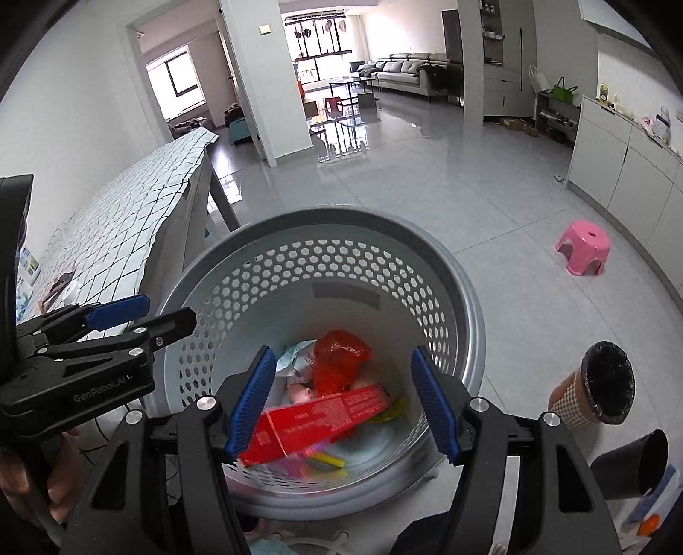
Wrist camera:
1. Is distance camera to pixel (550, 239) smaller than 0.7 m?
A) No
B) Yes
A)
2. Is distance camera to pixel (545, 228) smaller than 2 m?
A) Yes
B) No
A)
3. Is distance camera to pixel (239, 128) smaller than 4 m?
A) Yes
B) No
A)
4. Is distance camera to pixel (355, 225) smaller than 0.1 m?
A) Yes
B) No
B)
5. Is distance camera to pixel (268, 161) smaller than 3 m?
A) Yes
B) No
A)
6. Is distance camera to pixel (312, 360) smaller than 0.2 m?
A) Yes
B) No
B)
